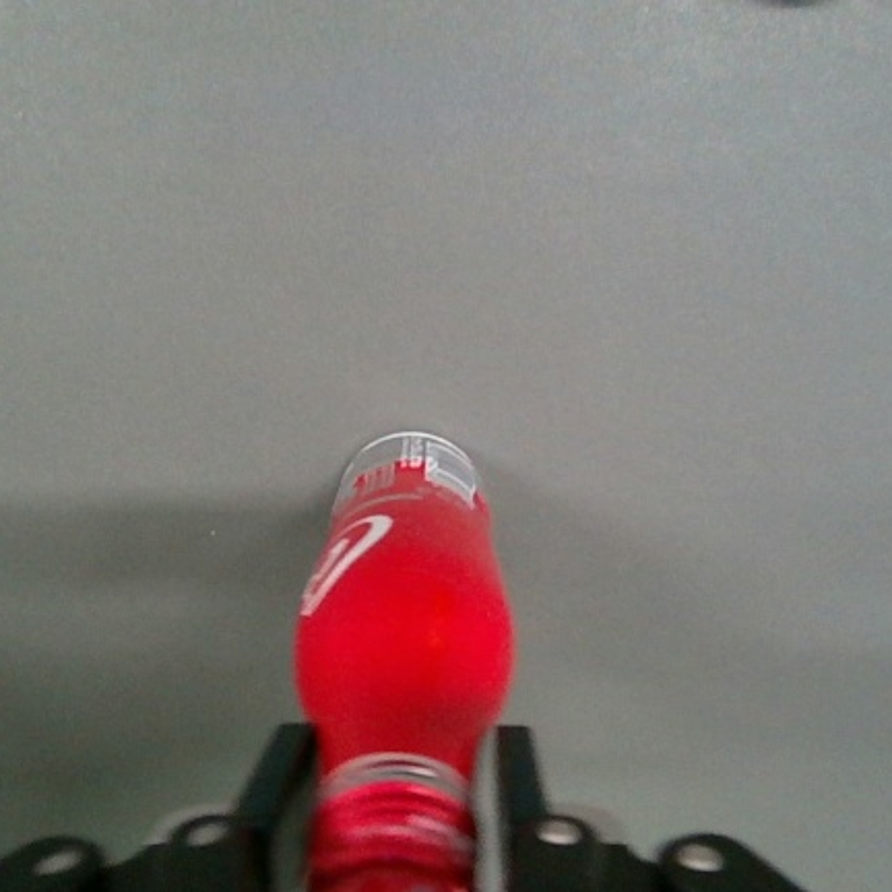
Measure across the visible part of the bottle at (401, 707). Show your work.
True size: about 3.9 cm
Edge pixels: (302, 707), (502, 707)
Apparent size = 502 - 302 = 200 px
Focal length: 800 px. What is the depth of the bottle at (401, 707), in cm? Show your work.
Depth = focal length * true size / apparent size = 800 * 3.9 / 200 = 15.6 cm
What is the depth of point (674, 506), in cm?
29.3
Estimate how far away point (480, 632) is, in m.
0.160
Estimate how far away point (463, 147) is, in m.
0.254
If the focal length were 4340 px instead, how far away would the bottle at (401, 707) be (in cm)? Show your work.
Depth = focal length * true size / apparent size = 4340 * 3.9 / 200 = 84.6 cm
